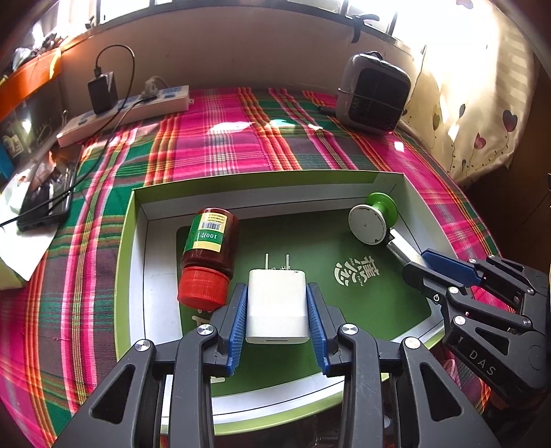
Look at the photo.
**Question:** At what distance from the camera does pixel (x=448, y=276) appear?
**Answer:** The camera is 125 mm from pixel (x=448, y=276).

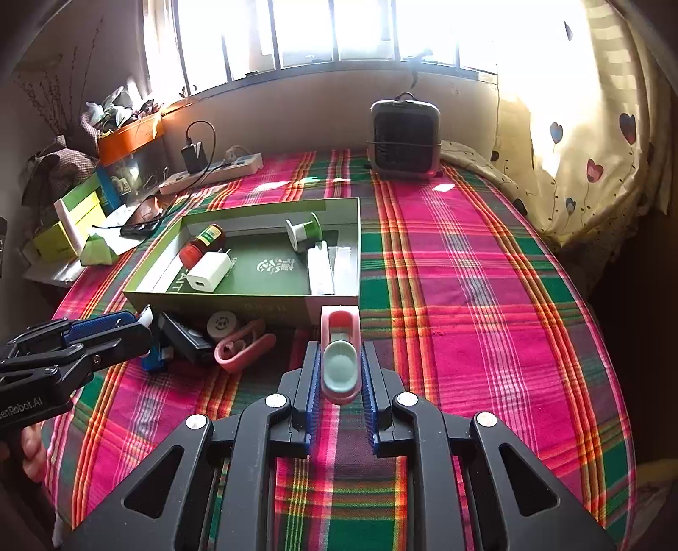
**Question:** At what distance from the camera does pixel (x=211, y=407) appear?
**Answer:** The camera is 159 mm from pixel (x=211, y=407).

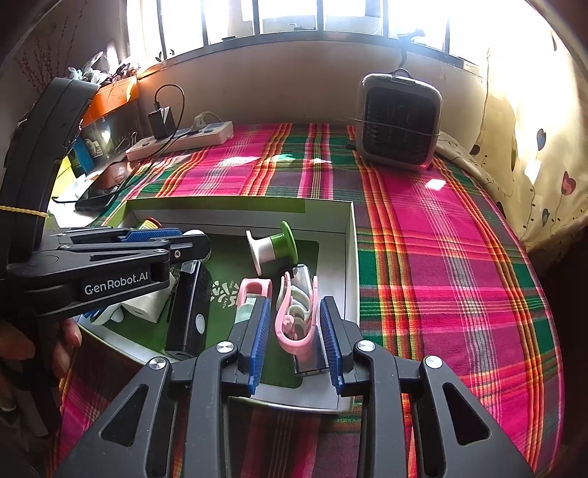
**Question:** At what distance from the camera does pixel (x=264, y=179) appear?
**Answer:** The camera is 271 mm from pixel (x=264, y=179).

